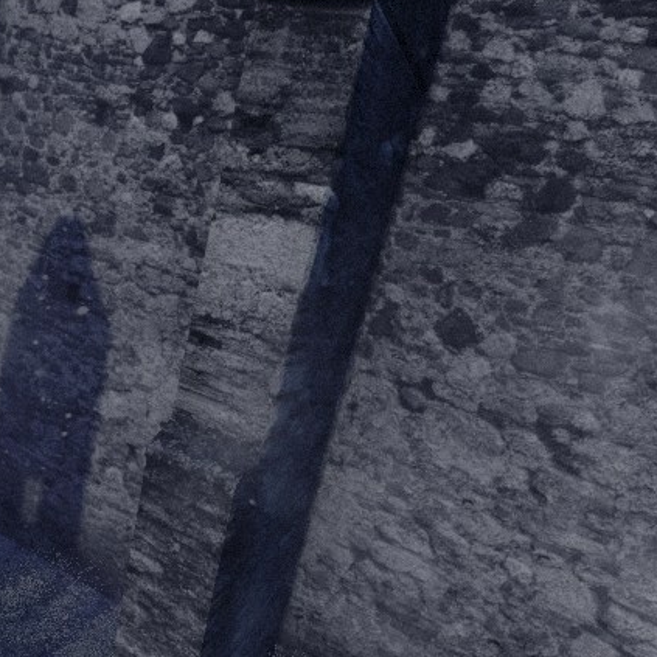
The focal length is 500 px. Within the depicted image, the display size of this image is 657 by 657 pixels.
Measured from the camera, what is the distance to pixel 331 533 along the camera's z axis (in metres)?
3.70

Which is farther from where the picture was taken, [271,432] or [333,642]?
[333,642]

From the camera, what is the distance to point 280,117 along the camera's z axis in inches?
103

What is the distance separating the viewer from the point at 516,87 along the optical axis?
318cm

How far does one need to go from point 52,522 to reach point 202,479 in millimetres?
3227

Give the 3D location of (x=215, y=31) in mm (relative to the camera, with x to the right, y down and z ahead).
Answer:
(-872, -2283, 4030)

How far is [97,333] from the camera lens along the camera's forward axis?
4570mm

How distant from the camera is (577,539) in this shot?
305cm

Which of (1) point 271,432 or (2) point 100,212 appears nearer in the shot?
(1) point 271,432

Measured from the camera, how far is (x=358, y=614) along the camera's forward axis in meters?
3.63

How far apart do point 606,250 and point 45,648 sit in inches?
200

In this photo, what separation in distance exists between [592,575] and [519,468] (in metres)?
0.79

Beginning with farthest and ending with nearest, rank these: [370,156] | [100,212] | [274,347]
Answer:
[100,212] > [370,156] > [274,347]

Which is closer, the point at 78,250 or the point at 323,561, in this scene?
the point at 323,561

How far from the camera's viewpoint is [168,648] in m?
2.78

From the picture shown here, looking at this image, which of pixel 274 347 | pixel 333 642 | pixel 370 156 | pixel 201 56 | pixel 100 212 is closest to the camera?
pixel 274 347

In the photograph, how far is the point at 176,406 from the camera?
2896 millimetres

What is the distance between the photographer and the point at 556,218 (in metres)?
3.09

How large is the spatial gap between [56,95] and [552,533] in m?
5.42

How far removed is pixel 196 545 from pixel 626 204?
10.4 feet

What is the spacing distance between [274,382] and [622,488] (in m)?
2.22

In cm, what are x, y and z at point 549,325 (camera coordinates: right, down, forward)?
(140, -1, 311)

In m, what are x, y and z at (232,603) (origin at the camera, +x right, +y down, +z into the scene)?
(-0.58, 1.66, 2.90)
